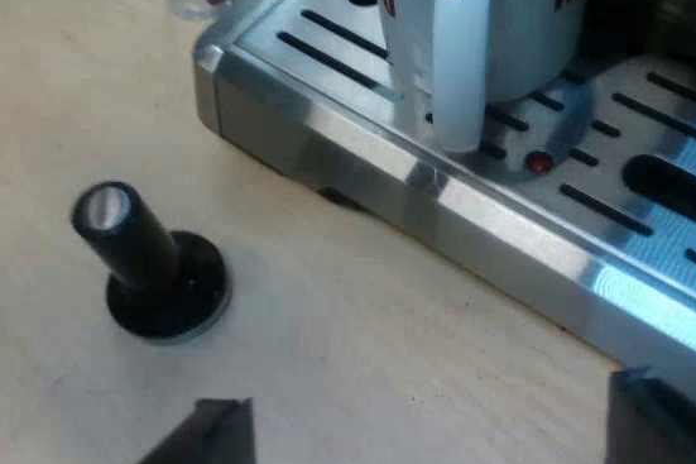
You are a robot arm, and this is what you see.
| the tamper length | 0.072 m |
